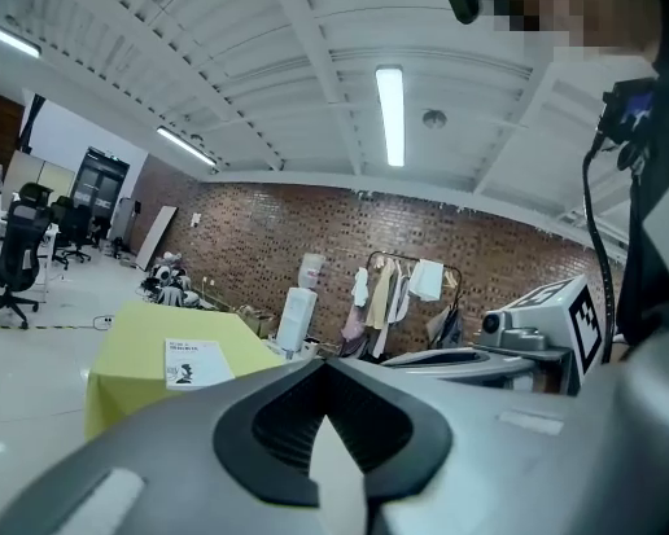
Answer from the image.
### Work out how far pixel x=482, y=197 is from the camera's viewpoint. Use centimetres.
230.4 cm

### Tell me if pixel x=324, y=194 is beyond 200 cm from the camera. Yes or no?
yes

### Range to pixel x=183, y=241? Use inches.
148.6 in

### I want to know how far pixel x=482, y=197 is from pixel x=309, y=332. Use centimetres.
311.2 cm

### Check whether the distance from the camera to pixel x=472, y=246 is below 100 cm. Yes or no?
no

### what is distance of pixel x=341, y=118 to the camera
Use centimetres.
181.9 cm

